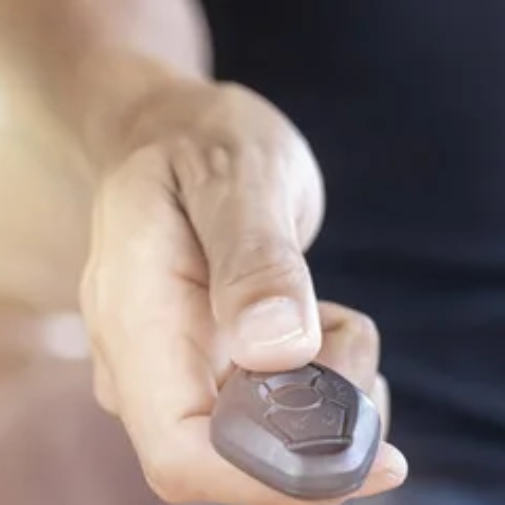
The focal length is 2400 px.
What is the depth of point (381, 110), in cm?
78.3
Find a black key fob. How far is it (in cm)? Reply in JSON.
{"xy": [298, 432], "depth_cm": 54.4}
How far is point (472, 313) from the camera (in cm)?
77.5
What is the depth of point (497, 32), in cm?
76.9
